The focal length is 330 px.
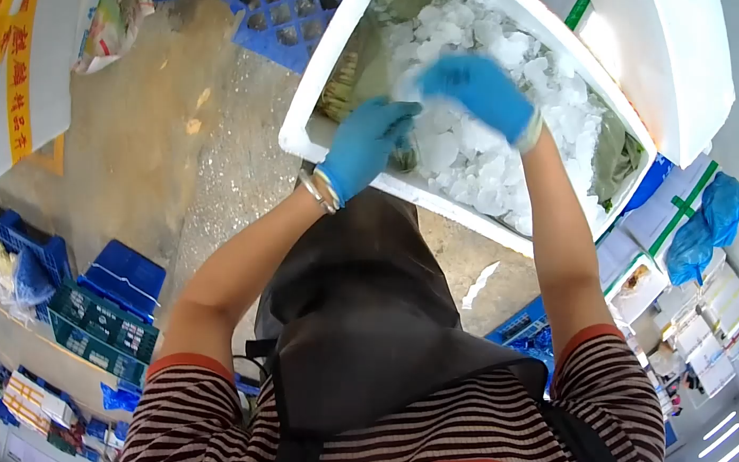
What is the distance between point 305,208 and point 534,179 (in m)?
0.262

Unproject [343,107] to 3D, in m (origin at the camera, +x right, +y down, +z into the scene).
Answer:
(-0.044, -0.213, 0.534)

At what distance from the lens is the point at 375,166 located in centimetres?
35.8

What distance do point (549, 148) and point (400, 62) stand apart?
25.6 centimetres

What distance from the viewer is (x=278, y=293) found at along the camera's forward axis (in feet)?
1.651

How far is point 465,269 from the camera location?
5.737 ft

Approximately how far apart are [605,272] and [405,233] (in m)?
1.093

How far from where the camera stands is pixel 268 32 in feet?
2.833

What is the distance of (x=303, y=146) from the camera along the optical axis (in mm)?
452

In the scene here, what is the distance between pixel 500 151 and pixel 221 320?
0.462 meters

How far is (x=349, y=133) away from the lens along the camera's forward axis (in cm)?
35.6

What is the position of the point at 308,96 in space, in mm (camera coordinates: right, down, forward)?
(-81, -180, 406)

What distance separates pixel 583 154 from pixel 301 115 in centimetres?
50.5

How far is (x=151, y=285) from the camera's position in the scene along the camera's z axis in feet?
4.813

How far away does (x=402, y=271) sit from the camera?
56.4 cm

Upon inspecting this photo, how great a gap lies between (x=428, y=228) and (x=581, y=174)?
3.502ft

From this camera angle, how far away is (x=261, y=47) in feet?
2.920

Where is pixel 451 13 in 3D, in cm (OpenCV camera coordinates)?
(12.9, -33.8, 41.5)
